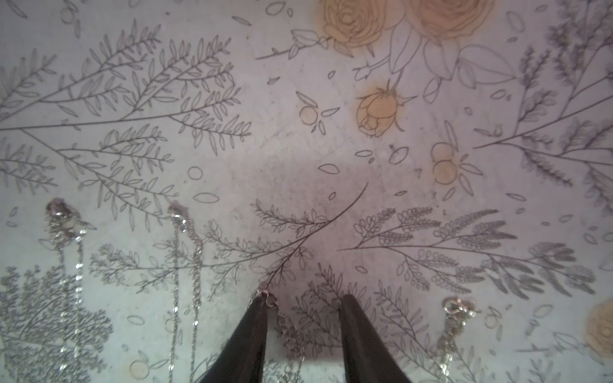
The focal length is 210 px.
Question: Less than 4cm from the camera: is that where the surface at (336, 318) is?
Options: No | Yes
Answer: No

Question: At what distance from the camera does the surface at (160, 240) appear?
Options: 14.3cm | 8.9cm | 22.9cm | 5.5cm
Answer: 8.9cm

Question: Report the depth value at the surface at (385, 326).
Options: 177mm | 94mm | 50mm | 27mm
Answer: 94mm

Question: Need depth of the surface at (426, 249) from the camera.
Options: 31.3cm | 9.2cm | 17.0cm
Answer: 9.2cm

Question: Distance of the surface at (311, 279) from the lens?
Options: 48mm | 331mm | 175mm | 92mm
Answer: 92mm

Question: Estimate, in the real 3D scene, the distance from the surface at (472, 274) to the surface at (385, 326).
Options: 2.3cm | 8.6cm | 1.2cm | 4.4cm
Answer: 4.4cm

